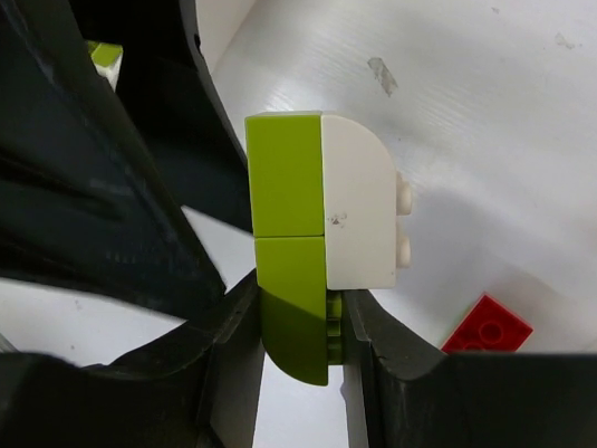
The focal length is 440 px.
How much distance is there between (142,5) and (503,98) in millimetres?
223

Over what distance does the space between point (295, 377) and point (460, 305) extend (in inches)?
7.50

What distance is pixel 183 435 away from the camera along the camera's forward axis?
62 millimetres

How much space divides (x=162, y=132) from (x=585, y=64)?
254mm

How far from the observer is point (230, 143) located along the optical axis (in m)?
0.174

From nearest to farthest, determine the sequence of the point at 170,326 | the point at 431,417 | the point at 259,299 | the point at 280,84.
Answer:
the point at 431,417, the point at 259,299, the point at 280,84, the point at 170,326

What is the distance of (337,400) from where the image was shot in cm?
31.9

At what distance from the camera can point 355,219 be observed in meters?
0.115

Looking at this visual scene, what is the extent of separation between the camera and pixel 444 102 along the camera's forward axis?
0.292 metres

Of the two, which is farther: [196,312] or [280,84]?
[280,84]

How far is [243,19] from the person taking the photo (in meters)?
0.350

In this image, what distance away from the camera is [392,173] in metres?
0.112

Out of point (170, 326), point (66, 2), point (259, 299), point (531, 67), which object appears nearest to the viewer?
point (66, 2)

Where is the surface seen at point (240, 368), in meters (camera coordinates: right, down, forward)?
(-0.012, 0.031, 0.095)

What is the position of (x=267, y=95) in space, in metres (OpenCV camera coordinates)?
(-0.024, -0.100, 0.343)

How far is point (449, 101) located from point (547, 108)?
0.061m

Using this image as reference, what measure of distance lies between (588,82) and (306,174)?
24.2 centimetres

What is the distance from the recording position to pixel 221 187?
0.180 m

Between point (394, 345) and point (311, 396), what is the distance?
0.267m

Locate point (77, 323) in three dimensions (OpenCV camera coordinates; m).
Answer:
(-0.205, 0.093, 0.416)

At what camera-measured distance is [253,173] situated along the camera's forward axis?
0.114 metres

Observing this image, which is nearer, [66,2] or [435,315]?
[66,2]

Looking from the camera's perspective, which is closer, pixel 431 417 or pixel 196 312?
pixel 431 417
